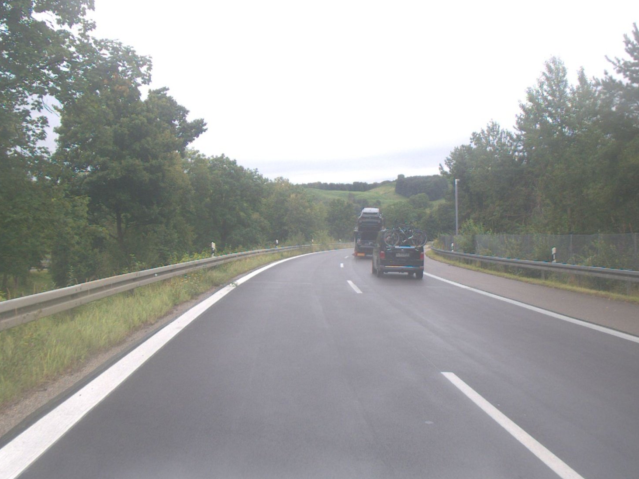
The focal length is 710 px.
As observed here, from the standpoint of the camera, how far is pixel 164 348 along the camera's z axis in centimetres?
967

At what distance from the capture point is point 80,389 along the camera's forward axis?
23.4ft

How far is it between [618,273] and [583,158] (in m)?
11.6

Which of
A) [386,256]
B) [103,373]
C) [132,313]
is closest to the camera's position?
[103,373]

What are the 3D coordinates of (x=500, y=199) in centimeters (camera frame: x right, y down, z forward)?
(1482, -314, 5825)

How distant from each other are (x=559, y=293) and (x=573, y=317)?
747 cm

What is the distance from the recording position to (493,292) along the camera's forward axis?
22.6 m

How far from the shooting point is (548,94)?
36.0m

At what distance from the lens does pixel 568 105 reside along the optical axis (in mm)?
35861

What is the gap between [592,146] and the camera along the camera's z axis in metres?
33.0

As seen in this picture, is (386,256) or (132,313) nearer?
(132,313)

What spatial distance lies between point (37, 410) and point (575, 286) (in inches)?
866

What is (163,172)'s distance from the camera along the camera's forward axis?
2861 centimetres

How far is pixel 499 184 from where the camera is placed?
57778mm

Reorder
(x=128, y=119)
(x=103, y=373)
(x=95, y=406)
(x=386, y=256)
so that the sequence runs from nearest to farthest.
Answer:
(x=95, y=406)
(x=103, y=373)
(x=386, y=256)
(x=128, y=119)

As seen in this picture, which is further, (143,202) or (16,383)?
(143,202)

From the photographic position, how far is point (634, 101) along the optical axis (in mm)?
28435

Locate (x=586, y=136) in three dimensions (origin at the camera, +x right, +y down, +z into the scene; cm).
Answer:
(1246, -457, 3322)

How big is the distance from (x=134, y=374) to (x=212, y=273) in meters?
13.8

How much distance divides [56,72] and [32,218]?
3.53 m

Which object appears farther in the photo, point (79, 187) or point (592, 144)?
point (592, 144)

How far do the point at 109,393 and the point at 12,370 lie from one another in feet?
3.09

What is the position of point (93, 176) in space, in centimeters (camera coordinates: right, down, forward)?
(-928, -247, 2868)
